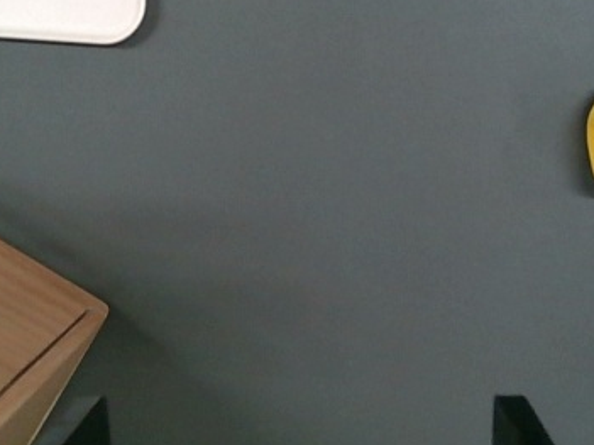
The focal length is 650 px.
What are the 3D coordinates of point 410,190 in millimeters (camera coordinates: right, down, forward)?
(94, -27, 535)

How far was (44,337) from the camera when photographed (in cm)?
50.0

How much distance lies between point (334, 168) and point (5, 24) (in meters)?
0.286

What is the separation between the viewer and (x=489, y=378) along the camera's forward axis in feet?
1.893

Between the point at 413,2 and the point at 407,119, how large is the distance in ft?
0.299

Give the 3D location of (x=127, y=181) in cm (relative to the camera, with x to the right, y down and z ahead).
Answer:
(-14.1, -3.5, 55.3)

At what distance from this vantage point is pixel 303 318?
575mm

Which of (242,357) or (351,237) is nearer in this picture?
(351,237)

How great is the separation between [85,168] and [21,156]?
0.055 metres

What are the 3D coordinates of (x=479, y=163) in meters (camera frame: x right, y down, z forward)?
(0.149, -0.049, 0.524)

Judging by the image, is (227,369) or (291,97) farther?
(227,369)

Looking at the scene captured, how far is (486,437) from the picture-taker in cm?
59.4

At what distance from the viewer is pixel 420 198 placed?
536 mm

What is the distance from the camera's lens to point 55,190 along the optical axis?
56.1cm

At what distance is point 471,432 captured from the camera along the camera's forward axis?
59.4cm

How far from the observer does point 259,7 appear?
50.4 centimetres

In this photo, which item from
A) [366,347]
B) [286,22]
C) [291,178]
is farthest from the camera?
[366,347]

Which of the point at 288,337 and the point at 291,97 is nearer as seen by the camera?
the point at 291,97

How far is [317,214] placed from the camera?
54.8 cm

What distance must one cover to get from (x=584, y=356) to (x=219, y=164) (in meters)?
0.357

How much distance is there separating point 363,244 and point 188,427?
238mm

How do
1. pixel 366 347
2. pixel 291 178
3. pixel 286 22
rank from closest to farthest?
pixel 286 22 < pixel 291 178 < pixel 366 347

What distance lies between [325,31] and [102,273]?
0.282 meters
